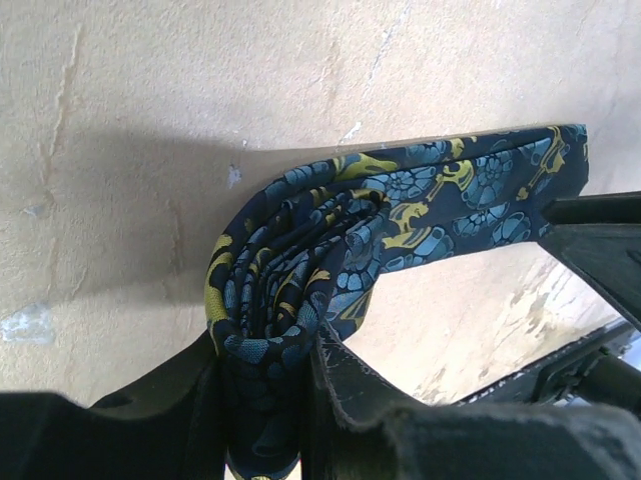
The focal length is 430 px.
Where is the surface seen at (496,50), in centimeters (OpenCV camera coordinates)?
(8.1, -8.7, 20.2)

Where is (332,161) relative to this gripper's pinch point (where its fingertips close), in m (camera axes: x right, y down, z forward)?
(0.020, -0.058, 0.026)

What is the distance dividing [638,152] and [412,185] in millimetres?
256

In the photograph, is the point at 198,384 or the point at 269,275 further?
the point at 269,275

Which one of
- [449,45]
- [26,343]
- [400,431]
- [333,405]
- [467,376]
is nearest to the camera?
[400,431]

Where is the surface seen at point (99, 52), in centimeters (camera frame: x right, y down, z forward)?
(-6.0, -5.1, 11.4)

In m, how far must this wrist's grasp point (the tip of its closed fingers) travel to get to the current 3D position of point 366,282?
0.042

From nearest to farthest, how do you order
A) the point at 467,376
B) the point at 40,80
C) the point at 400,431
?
the point at 400,431
the point at 40,80
the point at 467,376

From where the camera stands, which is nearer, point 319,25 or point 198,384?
point 198,384

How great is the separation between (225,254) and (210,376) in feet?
0.168

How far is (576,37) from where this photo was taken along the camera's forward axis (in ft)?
0.763

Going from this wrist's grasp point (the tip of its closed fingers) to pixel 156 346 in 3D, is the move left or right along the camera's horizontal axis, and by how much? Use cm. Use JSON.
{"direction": "left", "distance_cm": 5.1}

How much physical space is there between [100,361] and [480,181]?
0.195m

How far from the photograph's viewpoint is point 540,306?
384 millimetres

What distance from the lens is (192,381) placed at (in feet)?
0.272

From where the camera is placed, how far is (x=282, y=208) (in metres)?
0.155

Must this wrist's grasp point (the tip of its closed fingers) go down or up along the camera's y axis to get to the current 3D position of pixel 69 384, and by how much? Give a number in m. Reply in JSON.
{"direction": "down", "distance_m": 0.028}

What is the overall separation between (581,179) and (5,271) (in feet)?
1.017

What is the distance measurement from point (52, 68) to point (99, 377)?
113 millimetres

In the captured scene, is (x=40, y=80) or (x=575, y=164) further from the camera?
(x=575, y=164)

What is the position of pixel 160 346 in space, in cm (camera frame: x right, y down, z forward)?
(-6.5, 4.3, 17.1)

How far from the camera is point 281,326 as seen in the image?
0.120 metres

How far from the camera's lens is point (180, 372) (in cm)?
8.8

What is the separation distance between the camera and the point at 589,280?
0.711 feet

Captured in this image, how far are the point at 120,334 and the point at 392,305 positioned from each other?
5.90 inches

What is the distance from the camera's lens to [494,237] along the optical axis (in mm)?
259

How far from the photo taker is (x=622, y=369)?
1.596 ft
